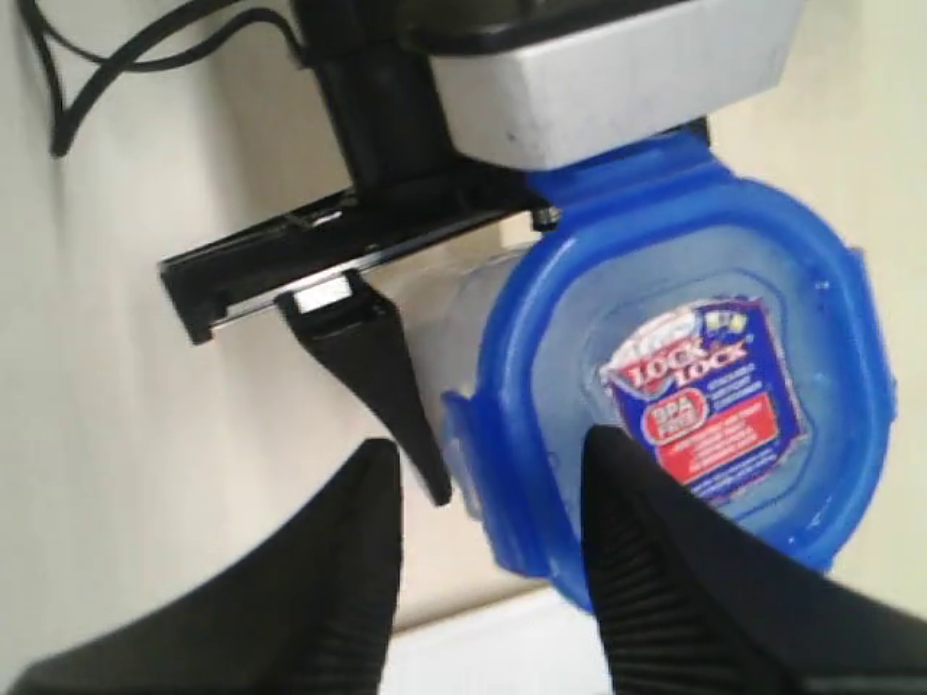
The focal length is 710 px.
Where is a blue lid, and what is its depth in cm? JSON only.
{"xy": [664, 235], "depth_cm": 13.6}
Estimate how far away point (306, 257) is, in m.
0.161
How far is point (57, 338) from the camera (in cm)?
24.5
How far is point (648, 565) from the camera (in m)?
0.079
